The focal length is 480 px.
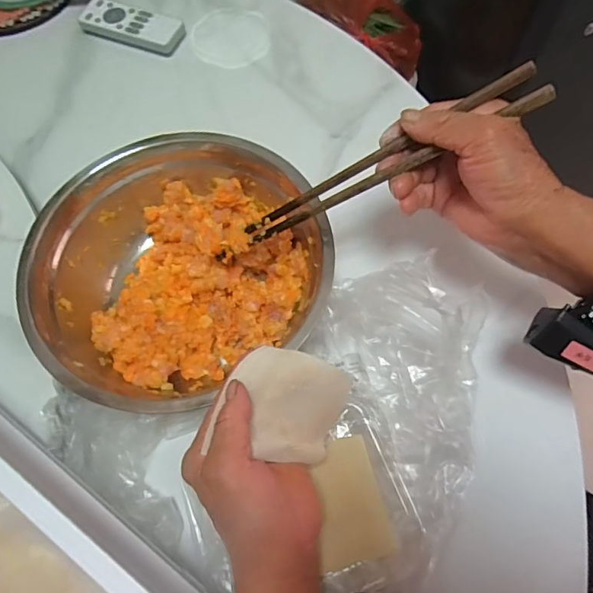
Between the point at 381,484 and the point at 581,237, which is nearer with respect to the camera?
the point at 581,237

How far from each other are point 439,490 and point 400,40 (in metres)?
1.169

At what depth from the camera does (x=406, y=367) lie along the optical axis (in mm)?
357

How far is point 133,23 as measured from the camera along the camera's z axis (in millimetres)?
562

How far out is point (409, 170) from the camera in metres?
0.325

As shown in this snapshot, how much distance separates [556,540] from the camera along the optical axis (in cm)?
33.2

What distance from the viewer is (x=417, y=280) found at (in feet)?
0.959

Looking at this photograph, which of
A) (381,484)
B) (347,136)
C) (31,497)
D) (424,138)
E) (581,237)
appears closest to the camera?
(31,497)

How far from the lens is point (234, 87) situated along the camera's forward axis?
532 millimetres

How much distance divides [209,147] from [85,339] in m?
0.187

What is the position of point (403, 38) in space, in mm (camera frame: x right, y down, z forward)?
(262, -620, 1213)

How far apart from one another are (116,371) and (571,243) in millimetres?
329

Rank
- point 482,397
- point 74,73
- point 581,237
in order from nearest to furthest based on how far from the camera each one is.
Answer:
point 581,237 < point 482,397 < point 74,73

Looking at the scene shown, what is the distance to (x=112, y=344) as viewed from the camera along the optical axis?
1.246 feet

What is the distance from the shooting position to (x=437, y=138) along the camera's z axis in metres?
0.307

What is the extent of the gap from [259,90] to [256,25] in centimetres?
9.2

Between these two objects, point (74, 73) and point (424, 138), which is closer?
point (424, 138)

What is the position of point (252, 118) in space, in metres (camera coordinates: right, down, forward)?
(-0.045, -0.181, 0.510)

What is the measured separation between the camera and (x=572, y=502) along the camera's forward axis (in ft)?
1.109

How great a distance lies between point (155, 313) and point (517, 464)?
1.012 ft

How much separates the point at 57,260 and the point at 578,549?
45.3 centimetres

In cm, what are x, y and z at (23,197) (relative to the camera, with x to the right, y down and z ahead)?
(-24.6, -8.7, 44.8)

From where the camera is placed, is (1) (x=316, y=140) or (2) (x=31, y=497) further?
(1) (x=316, y=140)
